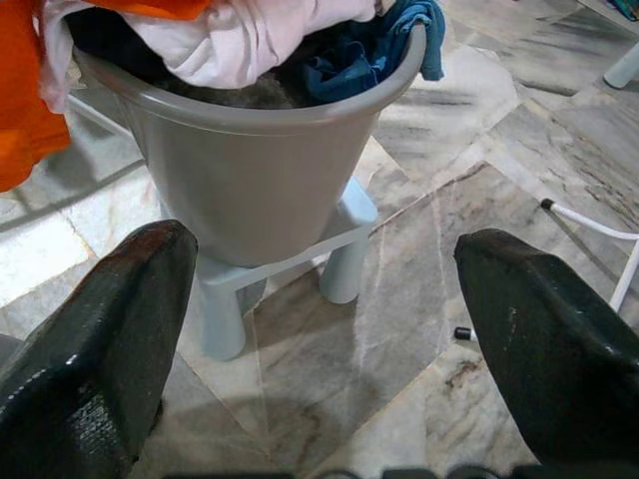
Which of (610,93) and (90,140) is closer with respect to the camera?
(90,140)

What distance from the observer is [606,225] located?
1.123 m

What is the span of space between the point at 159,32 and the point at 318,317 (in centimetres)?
68.6

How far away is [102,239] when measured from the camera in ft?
2.951

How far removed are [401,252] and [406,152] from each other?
12.88 inches

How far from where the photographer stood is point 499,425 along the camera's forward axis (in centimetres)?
80.6

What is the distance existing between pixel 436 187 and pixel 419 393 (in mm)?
540

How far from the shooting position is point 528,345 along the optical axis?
74 mm

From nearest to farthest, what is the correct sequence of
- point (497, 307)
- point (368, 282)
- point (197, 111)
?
point (497, 307), point (197, 111), point (368, 282)

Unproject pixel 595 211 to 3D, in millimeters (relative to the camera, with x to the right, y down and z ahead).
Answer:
(790, -69, 1143)

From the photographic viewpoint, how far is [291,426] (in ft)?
2.482

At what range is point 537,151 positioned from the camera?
123.5 cm

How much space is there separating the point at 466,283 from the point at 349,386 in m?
0.763

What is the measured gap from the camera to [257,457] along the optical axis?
0.724 metres

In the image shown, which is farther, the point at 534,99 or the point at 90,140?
the point at 534,99

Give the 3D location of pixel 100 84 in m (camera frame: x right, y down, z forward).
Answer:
(-0.165, -0.117, 0.317)

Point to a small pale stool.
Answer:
(339, 249)

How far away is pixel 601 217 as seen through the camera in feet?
3.725
